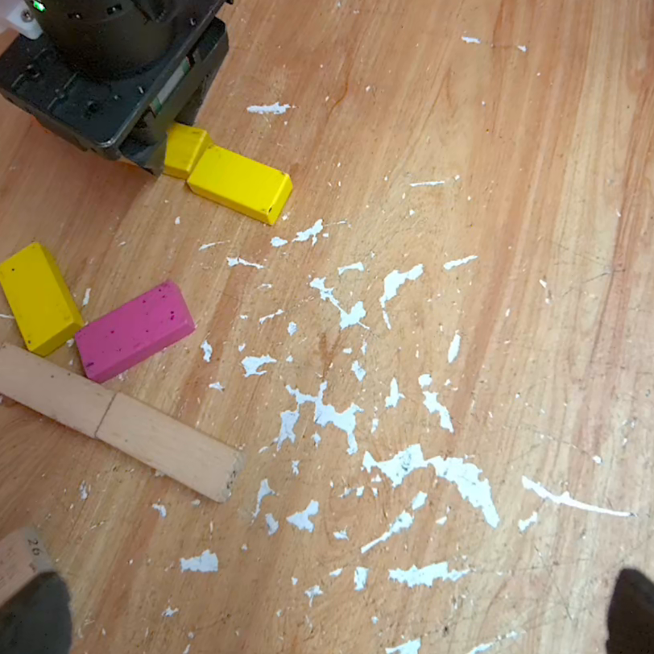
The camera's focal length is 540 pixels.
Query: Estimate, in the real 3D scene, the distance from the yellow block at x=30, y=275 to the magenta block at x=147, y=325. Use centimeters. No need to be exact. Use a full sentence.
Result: The vector from the yellow block at x=30, y=275 to the magenta block at x=147, y=325 has a length of 8 cm.
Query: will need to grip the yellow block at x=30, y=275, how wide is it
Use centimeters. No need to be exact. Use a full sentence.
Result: Side to side, the width of the yellow block at x=30, y=275 is about 3 cm.
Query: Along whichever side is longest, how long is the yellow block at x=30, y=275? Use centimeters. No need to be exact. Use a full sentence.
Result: Physically, the yellow block at x=30, y=275 is about 6 cm in length.
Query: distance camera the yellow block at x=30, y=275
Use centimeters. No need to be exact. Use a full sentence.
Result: From where the picture was taken, the yellow block at x=30, y=275 is about 32 cm away.
